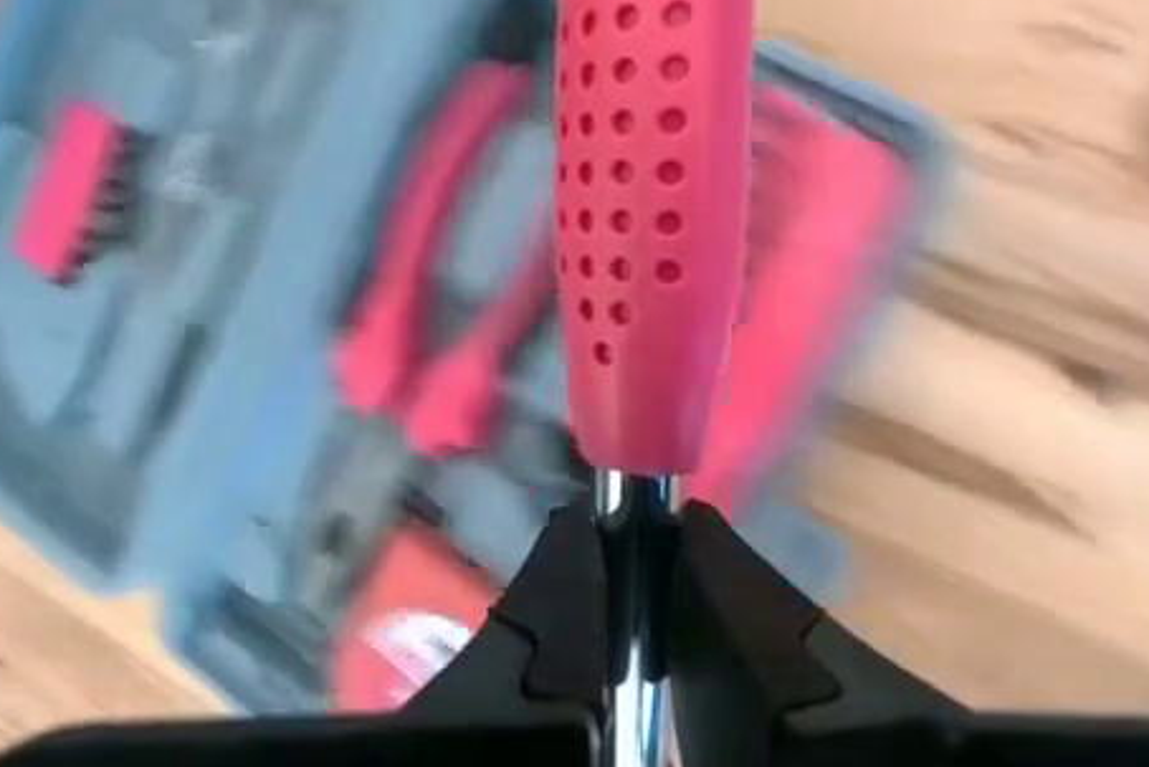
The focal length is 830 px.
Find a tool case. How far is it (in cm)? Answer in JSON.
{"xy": [251, 132], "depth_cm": 23.4}
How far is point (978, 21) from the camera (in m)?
0.182
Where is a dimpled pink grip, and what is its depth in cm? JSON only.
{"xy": [651, 11], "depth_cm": 8.3}
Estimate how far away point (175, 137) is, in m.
0.247
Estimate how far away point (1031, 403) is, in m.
0.181
